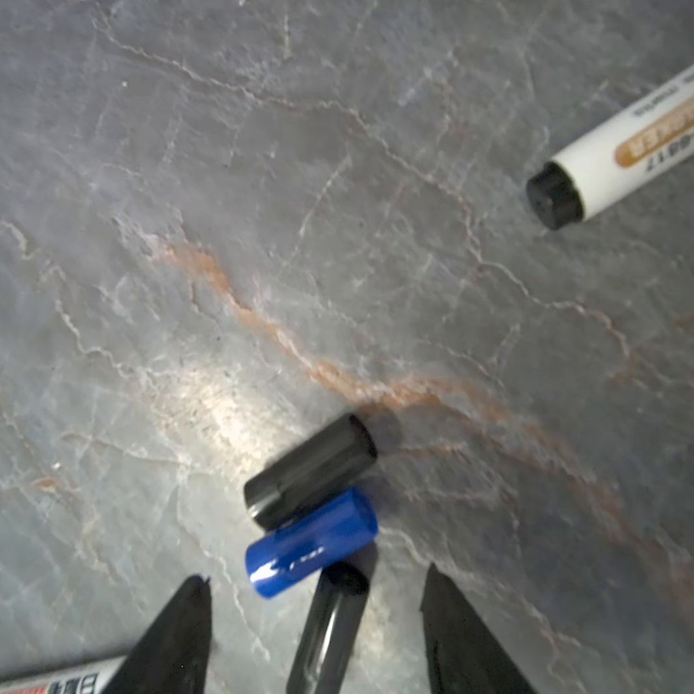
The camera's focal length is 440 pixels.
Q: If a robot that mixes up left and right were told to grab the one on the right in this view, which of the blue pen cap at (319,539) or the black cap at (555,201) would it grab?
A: the blue pen cap
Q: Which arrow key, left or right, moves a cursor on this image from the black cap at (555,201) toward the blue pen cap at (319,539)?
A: left
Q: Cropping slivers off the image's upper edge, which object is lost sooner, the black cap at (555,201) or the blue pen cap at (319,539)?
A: the black cap
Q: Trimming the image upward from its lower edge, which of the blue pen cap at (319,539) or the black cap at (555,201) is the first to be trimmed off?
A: the blue pen cap
